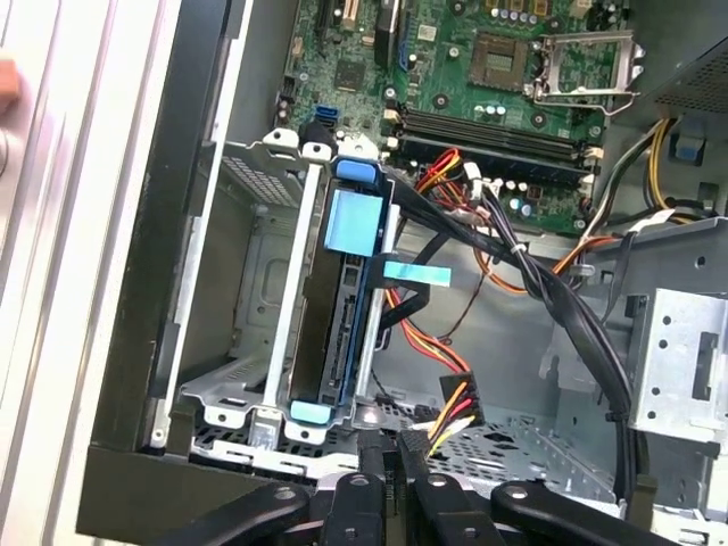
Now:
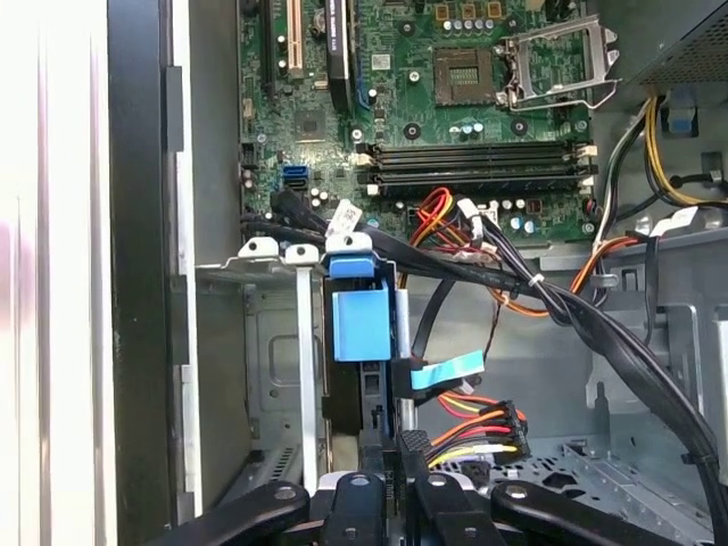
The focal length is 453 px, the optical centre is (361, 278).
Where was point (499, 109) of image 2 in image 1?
[524, 99]
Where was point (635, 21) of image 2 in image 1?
[663, 41]
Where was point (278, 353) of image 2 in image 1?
[273, 274]
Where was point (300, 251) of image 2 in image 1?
[316, 149]
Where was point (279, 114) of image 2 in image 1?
[324, 58]
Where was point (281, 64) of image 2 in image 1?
[336, 12]
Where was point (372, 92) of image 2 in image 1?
[412, 57]
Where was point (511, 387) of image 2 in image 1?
[476, 352]
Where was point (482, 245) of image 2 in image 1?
[478, 207]
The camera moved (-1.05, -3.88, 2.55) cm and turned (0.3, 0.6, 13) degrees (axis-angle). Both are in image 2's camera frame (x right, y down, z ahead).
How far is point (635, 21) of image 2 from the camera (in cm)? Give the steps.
Match in image 1: (663, 41)
Lens distortion: small
Without the rotation = (663, 41) rotated by (-0.3, -0.6, -13) degrees = (595, -15)
Parallax in x = 595 − 635 = -40 px
Pixels from centre = 595 − 361 = 234 px
Depth = (focal length × move right − pixels from centre × move ahead) / parallax = (453 × (-1.05) − 234 × 2.55) / (-40) = (-475.65 − 596.7) / (-40) = -1072.35 / (-40) = 26.8 cm
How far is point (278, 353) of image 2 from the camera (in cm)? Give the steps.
Match in image 1: (273, 274)
Lens distortion: small
Without the rotation = (273, 274) rotated by (-0.3, -0.6, -13) degrees = (270, 297)
Parallax in y = 297 − 353 = -56 px
Pixels from centre = 297 − 278 = 19 px
Depth = (focal length × move down − pixels from centre × move ahead) / parallax = (453 × (-3.88) − 19 × 2.55) / (-56) = (-1757.64 − 48.45) / (-56) = -1806.09 / (-56) = 32.3 cm
